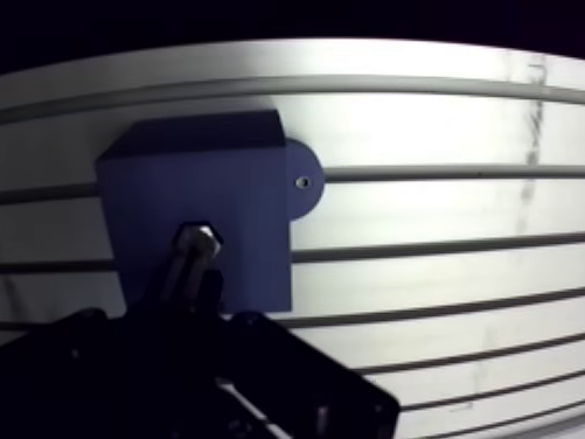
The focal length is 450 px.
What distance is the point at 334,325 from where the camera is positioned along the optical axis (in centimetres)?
29.0

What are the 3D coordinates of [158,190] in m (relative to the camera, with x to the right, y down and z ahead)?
(-0.051, -0.011, 0.167)

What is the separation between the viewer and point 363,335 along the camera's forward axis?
0.966 ft

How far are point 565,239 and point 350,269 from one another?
16.3 centimetres

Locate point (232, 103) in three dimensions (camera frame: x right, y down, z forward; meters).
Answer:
(-0.030, -0.059, 0.222)

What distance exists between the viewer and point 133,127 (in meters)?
0.208

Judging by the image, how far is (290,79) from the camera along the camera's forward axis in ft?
0.734

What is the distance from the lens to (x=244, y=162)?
165mm

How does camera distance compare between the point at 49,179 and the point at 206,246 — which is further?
the point at 49,179

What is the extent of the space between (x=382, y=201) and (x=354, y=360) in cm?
12.1

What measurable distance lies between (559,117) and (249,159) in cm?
19.9

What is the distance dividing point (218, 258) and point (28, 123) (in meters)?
0.140

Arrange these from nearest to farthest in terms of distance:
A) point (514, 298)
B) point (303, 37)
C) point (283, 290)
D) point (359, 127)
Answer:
point (283, 290) < point (303, 37) < point (359, 127) < point (514, 298)

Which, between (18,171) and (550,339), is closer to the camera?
(18,171)

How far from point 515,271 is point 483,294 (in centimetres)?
2.8

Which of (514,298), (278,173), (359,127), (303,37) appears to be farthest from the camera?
(514,298)

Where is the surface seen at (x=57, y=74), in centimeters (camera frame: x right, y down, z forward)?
(-12.4, -7.8, 20.5)

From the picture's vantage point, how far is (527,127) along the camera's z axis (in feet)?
0.778

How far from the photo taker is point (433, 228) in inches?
10.30

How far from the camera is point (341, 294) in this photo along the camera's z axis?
0.277m

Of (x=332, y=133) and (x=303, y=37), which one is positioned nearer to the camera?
(x=303, y=37)

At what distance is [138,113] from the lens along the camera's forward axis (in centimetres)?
22.0

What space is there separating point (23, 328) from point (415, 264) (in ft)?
0.911
